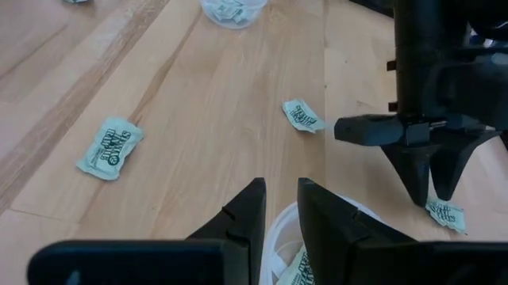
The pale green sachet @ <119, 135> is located 16.5 centimeters from the end effector's fingertips.
